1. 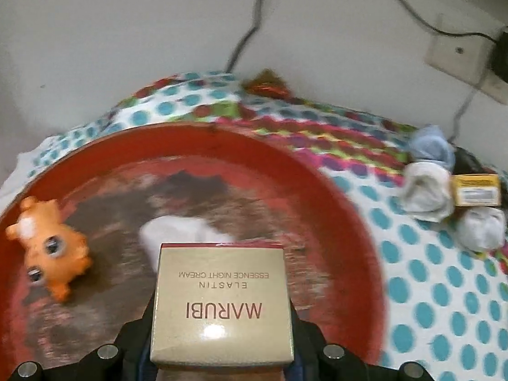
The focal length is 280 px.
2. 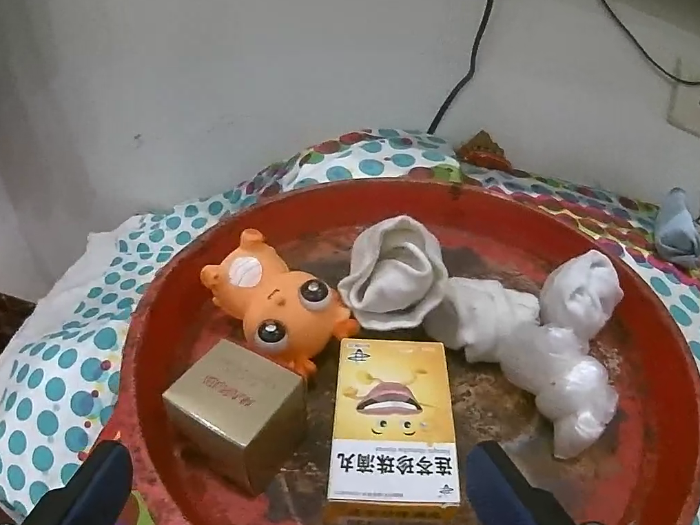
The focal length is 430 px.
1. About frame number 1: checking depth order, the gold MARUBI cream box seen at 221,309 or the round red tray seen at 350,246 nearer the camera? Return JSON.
{"result": "gold MARUBI cream box"}
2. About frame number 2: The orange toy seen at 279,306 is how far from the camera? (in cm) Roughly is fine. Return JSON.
{"result_cm": 21}
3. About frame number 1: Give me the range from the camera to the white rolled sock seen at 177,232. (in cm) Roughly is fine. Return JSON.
{"result_cm": 19}
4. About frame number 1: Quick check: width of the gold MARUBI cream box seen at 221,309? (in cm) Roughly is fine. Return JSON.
{"result_cm": 4}
